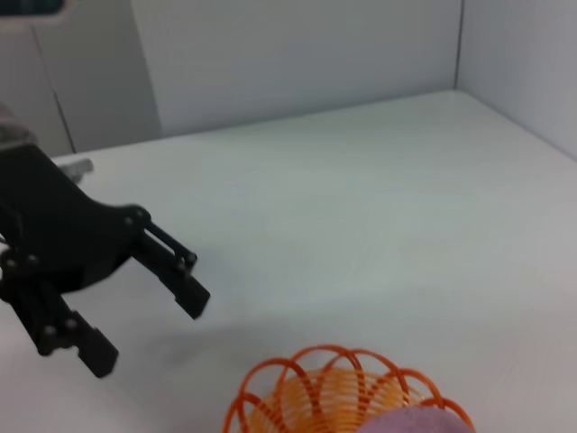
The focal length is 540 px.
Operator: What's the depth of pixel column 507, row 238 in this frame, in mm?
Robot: 448 mm or so.
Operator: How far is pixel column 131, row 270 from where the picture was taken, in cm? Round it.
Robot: It's about 45 cm away.
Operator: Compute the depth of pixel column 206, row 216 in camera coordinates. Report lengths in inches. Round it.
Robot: It's about 20 in away.
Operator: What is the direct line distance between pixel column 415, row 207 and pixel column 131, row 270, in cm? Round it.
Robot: 25 cm
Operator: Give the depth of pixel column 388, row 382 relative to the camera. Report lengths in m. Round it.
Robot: About 0.30 m.
